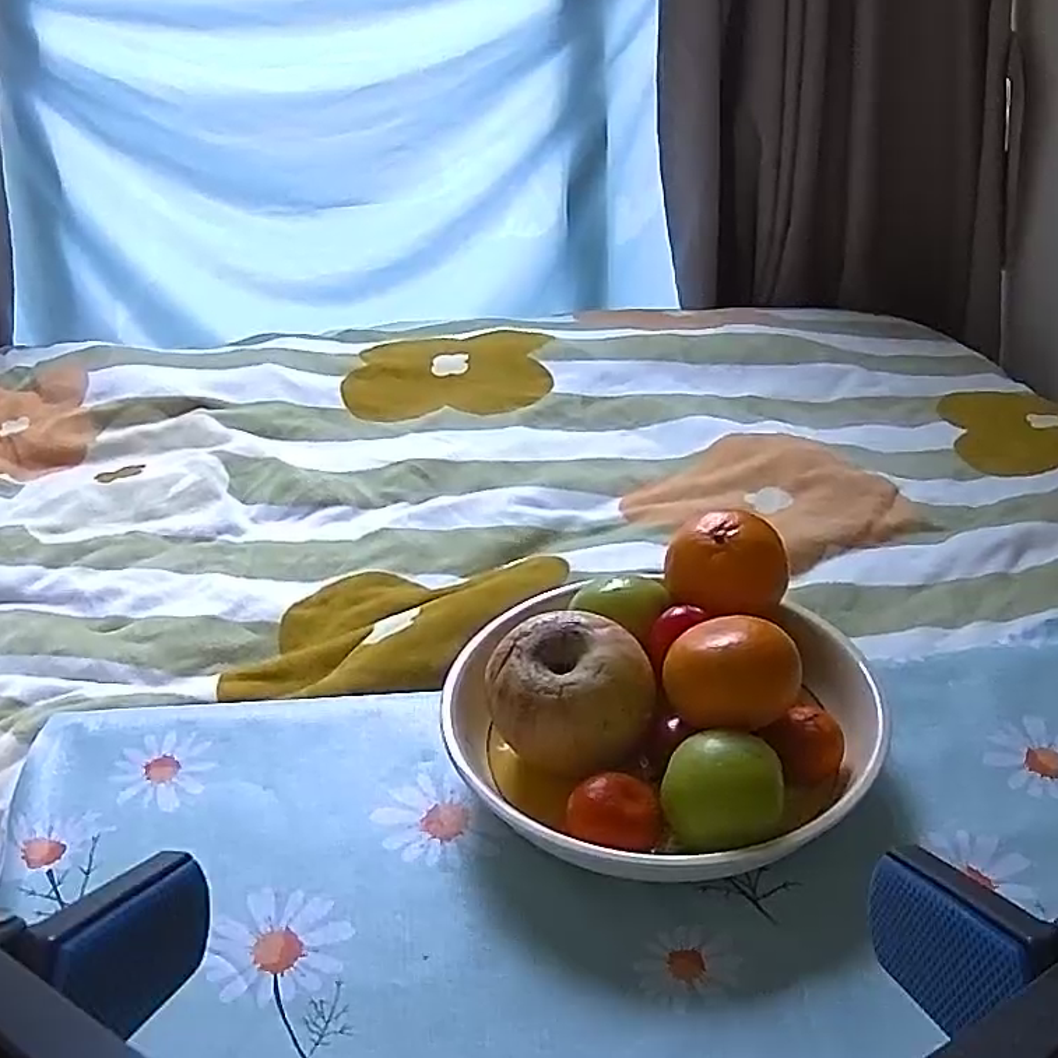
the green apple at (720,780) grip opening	4.9 cm
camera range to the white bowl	49.0 cm
